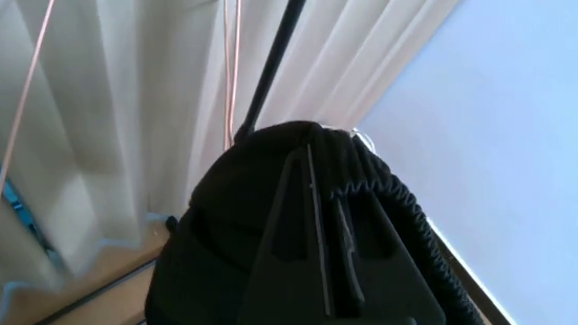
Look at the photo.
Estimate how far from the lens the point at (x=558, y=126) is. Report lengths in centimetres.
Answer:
114.4 centimetres from the camera.
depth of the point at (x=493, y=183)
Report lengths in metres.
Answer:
Around 1.381 metres.
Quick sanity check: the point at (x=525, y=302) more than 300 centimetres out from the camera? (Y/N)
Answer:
N
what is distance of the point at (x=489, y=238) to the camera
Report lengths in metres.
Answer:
About 1.478 metres.
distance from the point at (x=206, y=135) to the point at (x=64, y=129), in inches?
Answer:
It comes to 17.9 inches.
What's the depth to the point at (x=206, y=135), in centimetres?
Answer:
109.5 centimetres, roughly.
